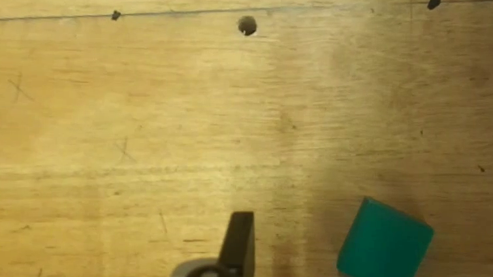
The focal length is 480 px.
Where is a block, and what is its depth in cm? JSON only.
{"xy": [384, 248], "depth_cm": 20.8}
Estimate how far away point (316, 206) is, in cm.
23.7
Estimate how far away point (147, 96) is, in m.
0.25
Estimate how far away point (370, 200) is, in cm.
22.1
